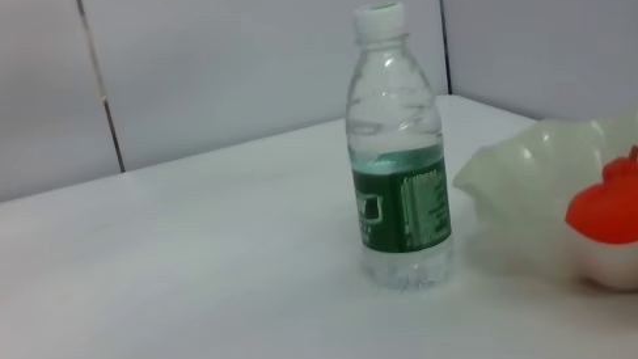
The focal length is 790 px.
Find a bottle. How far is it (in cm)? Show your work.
Location: (393, 121)
Edge pixels: (378, 6), (413, 287)
Apparent span = √((413 - 378)² + (287 - 6)²) = 283 px
Actual span ≈ 17.8 cm
Distance = focal length × actual span / apparent span = 790 × 17.8 / 283 = 49.7 cm
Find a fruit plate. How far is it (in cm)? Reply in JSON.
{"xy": [522, 180], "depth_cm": 56.1}
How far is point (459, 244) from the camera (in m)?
0.565
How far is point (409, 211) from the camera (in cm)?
48.7
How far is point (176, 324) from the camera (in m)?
0.515
